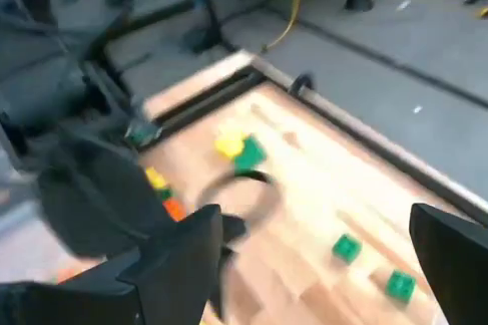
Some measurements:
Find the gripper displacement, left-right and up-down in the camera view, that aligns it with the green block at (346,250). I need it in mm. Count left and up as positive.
(-73, -237)

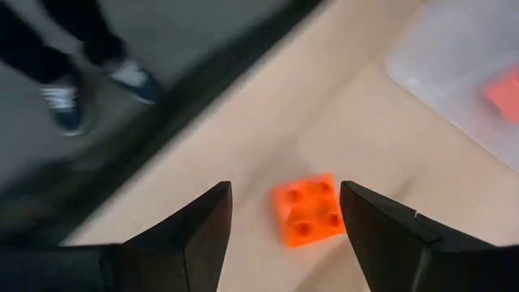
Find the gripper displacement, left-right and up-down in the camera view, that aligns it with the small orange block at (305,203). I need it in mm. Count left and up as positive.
(-11, -21)

